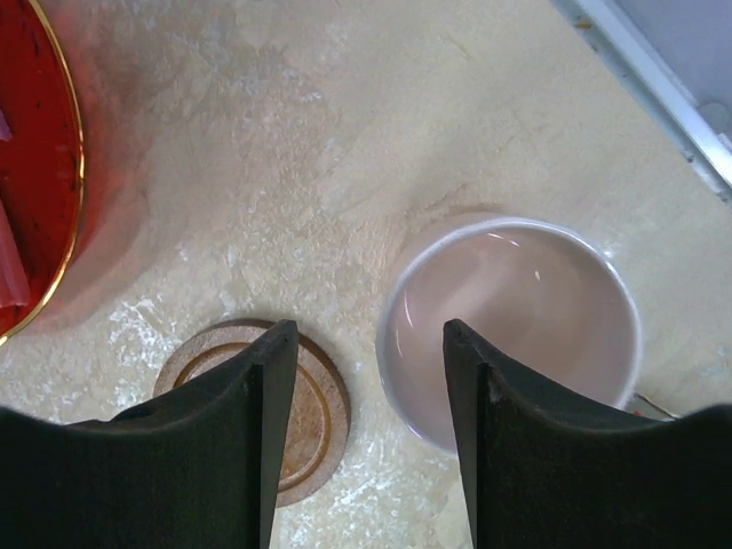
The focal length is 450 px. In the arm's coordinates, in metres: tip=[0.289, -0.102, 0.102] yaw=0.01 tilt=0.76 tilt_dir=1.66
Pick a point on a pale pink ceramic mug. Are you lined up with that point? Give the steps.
Pale pink ceramic mug: pixel (538, 291)
Going straight down, the gripper lands at: (385, 286)
Error right in the picture ~ 0.076 m
Error up in the picture ~ 0.000 m
Picture right, in the arm's axes = (cos(yaw), sin(yaw)) = (cos(0.01), sin(0.01)) = (1.000, 0.010)
Picture up, in the arm's axes = (-sin(yaw), cos(yaw)) = (-0.010, 1.000)
Move = error right * picture right + error up * picture up = 0.076 * (1.000, 0.010) + 0.000 * (-0.010, 1.000) = (0.076, 0.001) m
Target = tip + move = (0.289, -0.102) + (0.076, 0.001) = (0.365, -0.101) m
Length of the move = sqrt(0.076**2 + 0.001**2) = 0.076 m
Lined up (within 0.02 m)? 0.076 >= 0.02, so no
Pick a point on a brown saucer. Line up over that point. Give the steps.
Brown saucer: pixel (318, 426)
Going straight down, the gripper lands at: (385, 286)
Error right in the picture ~ -0.037 m
Error up in the picture ~ -0.077 m
Picture right, in the arm's axes = (cos(yaw), sin(yaw)) = (cos(0.01), sin(0.01)) = (1.000, 0.010)
Picture up, in the arm's axes = (-sin(yaw), cos(yaw)) = (-0.010, 1.000)
Move = error right * picture right + error up * picture up = -0.037 * (1.000, 0.010) + (-0.077) * (-0.010, 1.000) = (-0.036, -0.077) m
Target = tip + move = (0.289, -0.102) + (-0.036, -0.077) = (0.253, -0.179) m
Length of the move = sqrt((-0.036)**2 + (-0.077)**2) = 0.085 m
Lined up before moving (within 0.02 m)? 0.085 >= 0.02, so no
